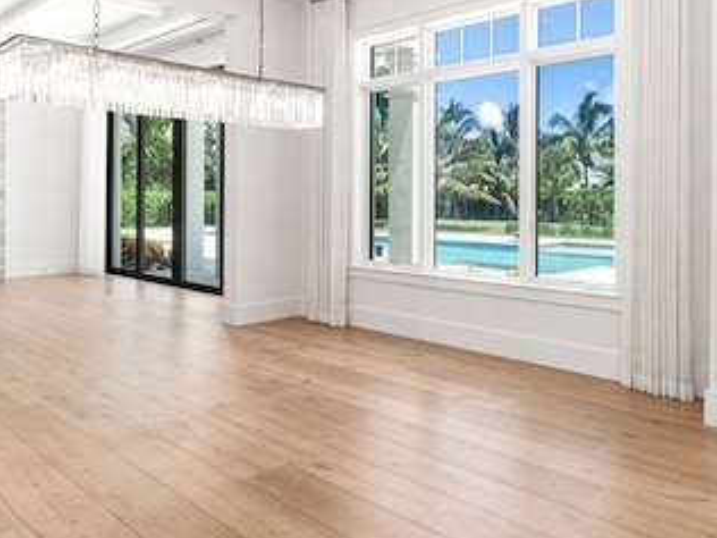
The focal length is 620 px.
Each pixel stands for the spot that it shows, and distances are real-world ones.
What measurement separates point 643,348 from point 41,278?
8400 mm

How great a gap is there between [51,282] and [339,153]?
206 inches

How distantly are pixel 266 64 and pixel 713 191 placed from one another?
4.12m

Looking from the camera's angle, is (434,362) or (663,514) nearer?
(663,514)

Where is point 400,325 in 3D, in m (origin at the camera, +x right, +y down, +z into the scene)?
(0.38, 0.46, 5.45)

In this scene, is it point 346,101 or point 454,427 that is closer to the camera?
point 454,427

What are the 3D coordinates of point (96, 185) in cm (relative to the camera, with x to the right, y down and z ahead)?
(-395, -132, 962)

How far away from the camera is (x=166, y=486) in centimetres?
269

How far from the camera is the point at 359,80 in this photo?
224 inches

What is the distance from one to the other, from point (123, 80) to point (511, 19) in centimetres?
298

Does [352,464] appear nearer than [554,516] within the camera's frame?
No

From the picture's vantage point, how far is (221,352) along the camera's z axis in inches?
193

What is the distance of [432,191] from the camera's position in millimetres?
5319

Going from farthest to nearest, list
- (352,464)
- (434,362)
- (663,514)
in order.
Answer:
(434,362), (352,464), (663,514)

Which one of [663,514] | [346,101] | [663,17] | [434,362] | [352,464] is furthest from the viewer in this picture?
[346,101]

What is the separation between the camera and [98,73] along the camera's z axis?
2.97m

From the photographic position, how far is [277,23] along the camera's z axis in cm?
591

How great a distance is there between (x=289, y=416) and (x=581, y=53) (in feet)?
10.1

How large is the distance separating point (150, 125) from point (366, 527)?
7.84m

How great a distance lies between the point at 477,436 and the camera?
3165 millimetres

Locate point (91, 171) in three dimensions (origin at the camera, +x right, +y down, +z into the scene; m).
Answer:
(-4.03, -1.53, 9.61)

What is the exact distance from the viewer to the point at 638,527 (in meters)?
2.29

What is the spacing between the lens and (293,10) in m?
6.03
